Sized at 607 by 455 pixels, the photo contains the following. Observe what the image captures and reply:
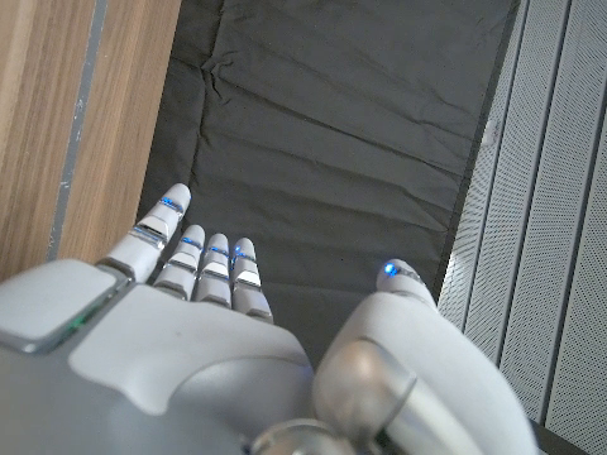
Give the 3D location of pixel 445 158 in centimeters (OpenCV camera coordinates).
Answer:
(39.3, -17.9, 85.6)

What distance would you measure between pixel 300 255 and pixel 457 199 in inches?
19.87

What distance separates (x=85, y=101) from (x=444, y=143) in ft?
2.825

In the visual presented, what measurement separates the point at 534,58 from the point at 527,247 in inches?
34.96

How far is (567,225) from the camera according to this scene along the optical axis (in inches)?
51.29

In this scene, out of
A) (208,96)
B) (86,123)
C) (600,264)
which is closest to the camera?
(86,123)

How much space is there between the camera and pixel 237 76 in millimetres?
603

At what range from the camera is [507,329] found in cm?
140.0

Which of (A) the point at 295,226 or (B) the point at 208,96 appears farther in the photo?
(A) the point at 295,226

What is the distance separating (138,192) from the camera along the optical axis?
43.0 cm

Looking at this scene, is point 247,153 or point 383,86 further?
point 383,86

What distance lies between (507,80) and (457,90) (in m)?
1.135

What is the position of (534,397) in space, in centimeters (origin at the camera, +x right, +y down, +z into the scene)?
(92.3, 64.1, 125.8)

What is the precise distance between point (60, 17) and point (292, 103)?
1.759 feet

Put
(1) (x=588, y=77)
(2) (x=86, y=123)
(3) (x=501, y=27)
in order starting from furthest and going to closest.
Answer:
(1) (x=588, y=77)
(3) (x=501, y=27)
(2) (x=86, y=123)

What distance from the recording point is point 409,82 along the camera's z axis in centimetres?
79.6

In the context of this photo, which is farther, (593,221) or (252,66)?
(593,221)

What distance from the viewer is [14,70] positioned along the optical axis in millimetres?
137

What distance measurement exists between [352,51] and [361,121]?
15.8 centimetres

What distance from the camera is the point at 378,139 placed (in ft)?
2.533

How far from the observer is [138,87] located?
0.338 meters

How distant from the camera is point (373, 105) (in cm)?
76.0

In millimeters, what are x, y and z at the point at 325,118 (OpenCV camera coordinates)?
(49, -248, 706)
